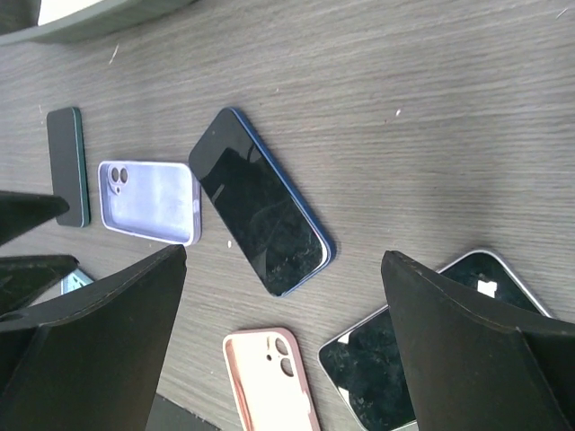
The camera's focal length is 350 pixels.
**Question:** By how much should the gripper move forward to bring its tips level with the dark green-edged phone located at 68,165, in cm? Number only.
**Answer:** 23.7

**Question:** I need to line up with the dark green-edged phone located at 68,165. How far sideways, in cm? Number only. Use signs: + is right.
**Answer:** -26.8

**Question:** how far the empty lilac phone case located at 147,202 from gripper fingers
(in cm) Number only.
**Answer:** 25.3

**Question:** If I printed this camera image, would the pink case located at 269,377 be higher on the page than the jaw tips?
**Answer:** no

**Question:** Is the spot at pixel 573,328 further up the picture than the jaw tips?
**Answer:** no

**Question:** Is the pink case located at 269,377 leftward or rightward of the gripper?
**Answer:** left

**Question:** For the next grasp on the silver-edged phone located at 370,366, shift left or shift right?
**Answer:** right

